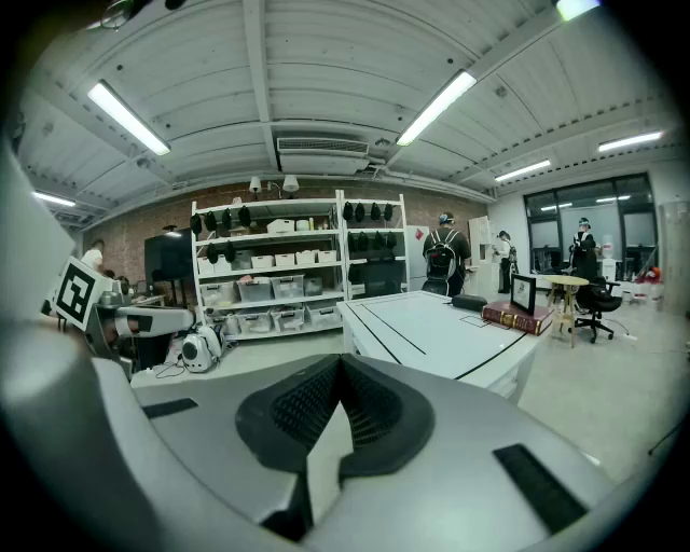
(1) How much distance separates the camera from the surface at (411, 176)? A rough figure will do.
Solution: 271 cm from the camera.
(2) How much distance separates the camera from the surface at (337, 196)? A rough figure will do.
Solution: 212 cm from the camera.
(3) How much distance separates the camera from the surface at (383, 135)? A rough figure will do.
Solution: 201 cm from the camera.
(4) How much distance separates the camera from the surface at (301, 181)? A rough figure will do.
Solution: 265 cm from the camera.
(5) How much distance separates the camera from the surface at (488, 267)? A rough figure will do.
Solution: 322 cm from the camera.
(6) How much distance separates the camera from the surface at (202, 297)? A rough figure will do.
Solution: 176 cm from the camera.
